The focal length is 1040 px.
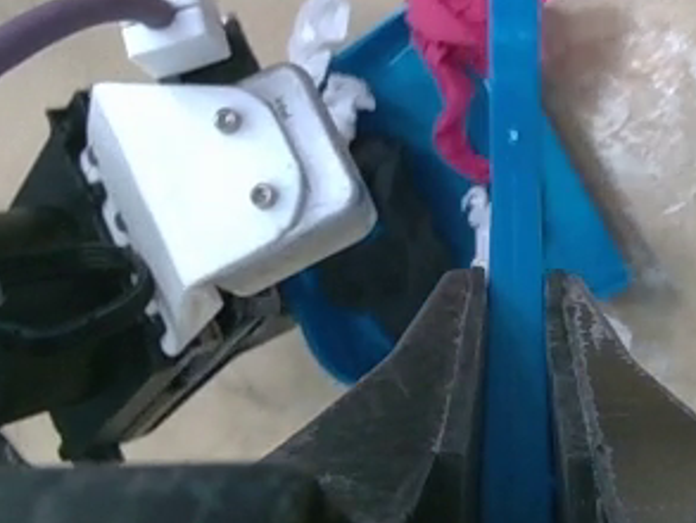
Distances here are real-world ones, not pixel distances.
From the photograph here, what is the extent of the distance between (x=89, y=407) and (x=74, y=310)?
3.3 centimetres

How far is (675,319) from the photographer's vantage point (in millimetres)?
340

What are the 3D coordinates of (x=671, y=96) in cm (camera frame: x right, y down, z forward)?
(11.2, -5.7, 34.4)

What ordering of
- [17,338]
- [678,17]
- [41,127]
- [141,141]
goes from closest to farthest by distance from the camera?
[141,141], [17,338], [678,17], [41,127]

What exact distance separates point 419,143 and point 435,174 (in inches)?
0.53

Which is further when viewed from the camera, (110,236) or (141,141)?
(110,236)

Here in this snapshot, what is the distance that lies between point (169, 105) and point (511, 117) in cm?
11.5

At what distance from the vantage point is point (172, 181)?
238mm

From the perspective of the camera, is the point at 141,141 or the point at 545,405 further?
the point at 141,141

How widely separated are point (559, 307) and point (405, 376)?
0.031 m

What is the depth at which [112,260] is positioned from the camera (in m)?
0.279

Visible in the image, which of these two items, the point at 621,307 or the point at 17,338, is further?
the point at 621,307

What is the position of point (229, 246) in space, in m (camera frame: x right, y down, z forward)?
(-0.025, -0.004, 0.233)

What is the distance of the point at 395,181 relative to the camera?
365mm

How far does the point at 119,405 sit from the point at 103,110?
8.5cm

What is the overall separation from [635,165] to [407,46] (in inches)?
3.76

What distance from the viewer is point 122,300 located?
275 millimetres

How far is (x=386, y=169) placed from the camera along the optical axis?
36.6 cm

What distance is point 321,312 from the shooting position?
384 millimetres

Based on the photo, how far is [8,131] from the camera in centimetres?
54.7

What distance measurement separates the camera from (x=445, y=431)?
0.092 metres

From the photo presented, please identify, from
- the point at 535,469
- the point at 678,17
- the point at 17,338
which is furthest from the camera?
the point at 678,17

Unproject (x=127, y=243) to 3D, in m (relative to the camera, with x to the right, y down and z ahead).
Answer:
(-0.055, -0.005, 0.278)
